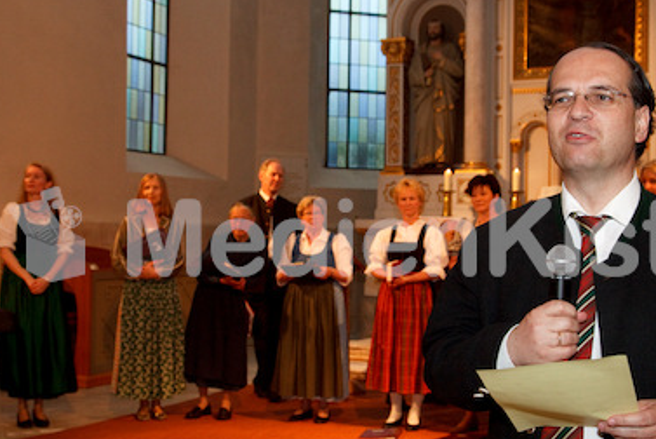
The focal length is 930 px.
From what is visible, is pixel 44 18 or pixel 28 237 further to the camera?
pixel 44 18

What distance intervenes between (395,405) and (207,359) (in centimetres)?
137

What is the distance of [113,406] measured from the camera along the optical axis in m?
7.28

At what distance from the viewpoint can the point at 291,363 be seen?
21.5 feet

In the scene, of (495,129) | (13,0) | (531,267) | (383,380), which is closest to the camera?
(531,267)

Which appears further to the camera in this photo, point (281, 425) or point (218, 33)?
point (218, 33)

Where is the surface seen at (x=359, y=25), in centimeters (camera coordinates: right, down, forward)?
(46, -284, 1372)

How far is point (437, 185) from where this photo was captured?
11.2 meters

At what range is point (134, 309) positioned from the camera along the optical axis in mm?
6445

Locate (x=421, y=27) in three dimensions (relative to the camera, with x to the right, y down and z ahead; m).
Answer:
(1.20, -2.45, 11.90)

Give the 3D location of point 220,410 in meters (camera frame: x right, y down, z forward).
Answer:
(-0.78, 1.39, 6.79)

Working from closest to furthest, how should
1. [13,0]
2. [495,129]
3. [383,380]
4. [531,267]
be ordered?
1. [531,267]
2. [383,380]
3. [13,0]
4. [495,129]

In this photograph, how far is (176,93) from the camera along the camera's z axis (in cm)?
1211

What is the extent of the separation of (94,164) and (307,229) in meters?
4.24

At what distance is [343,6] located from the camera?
13.6 m

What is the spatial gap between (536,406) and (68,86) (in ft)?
29.6

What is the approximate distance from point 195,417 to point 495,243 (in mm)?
5352

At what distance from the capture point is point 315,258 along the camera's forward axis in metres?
6.58

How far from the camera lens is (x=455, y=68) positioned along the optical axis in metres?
11.4

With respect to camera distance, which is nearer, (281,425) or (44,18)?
(281,425)

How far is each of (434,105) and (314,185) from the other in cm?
235

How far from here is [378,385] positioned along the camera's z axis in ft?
20.5

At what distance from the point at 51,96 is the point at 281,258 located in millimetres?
3983
